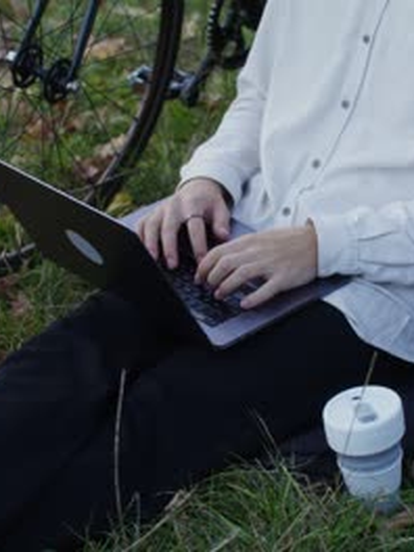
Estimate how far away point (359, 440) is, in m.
2.102
